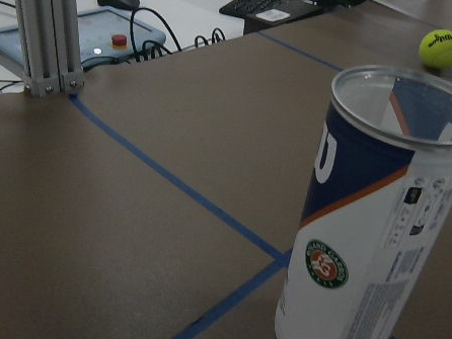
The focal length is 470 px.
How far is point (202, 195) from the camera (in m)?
0.468
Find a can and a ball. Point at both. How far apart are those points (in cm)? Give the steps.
Can: at (374, 143), depth ~ 20.2 cm
Ball: at (442, 45), depth ~ 78.7 cm
Gap in the image plane ~ 31.2 cm
Depth gap = 78.7 - 20.2 = 58.5 cm
Total distance = sqrt(gap in the image plane**2 + depth gap**2) = sqrt(31.2**2 + 58.5**2) = 66.3 cm
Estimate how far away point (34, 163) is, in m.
0.479
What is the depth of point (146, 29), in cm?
100.9
